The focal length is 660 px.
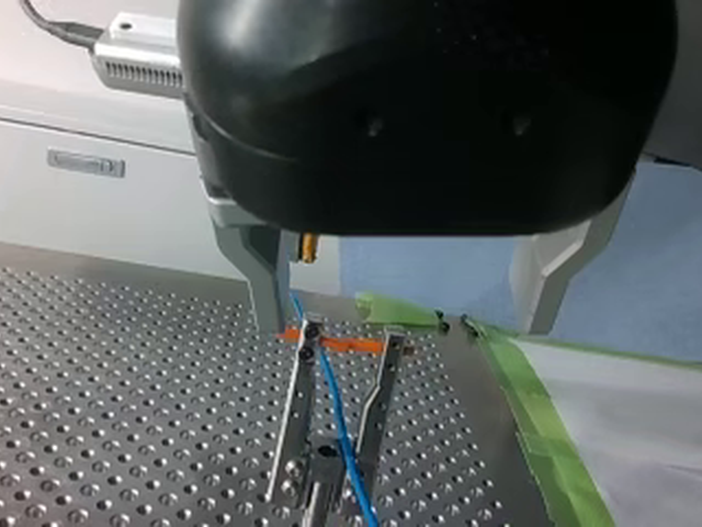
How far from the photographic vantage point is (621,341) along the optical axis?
0.744 m

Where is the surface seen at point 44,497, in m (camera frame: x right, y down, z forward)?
(-0.154, 0.118, 0.334)

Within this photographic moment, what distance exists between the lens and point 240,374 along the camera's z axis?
49.0 cm

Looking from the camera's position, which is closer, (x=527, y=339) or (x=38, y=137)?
(x=527, y=339)

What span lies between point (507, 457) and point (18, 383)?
0.326m

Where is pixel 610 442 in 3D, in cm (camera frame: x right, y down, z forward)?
(20.0, 13.8, 51.1)

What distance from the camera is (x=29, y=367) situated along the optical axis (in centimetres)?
44.4

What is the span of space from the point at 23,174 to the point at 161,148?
21.3 centimetres

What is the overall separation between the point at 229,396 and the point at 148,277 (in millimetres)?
217

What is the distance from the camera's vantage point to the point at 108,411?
414mm

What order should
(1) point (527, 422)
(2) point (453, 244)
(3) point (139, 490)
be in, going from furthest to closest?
(2) point (453, 244)
(1) point (527, 422)
(3) point (139, 490)

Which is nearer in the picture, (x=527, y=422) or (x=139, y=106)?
(x=527, y=422)

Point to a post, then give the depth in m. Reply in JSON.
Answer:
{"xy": [295, 422], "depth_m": 0.199}

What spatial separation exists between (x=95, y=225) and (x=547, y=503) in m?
0.864

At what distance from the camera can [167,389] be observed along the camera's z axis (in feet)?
1.480

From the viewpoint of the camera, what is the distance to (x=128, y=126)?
1.036 m

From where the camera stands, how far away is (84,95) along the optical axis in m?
1.043

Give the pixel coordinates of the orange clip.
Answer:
[347, 343]

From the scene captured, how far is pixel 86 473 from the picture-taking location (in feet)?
1.172
